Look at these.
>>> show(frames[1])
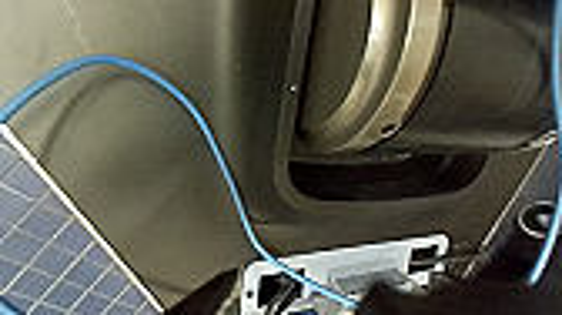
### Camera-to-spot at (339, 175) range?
261 mm

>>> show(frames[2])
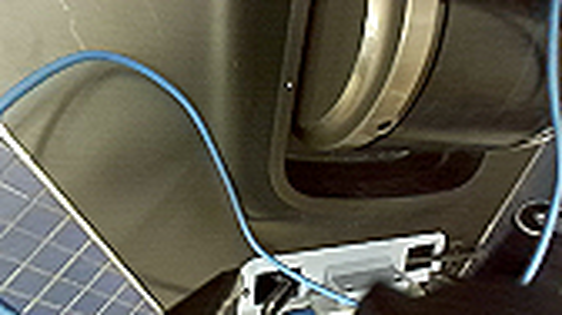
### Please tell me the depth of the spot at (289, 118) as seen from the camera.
176 mm

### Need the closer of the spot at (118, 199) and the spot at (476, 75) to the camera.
The spot at (476, 75)

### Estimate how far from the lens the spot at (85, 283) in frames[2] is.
523 mm

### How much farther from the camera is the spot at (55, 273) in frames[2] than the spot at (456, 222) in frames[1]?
188 mm

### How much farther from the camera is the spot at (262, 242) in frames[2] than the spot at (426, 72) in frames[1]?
97 mm

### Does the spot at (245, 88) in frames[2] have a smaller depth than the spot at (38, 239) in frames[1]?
Yes

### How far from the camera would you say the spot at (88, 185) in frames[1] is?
170 mm

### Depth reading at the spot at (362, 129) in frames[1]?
145 mm

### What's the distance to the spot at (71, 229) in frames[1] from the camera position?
483 mm

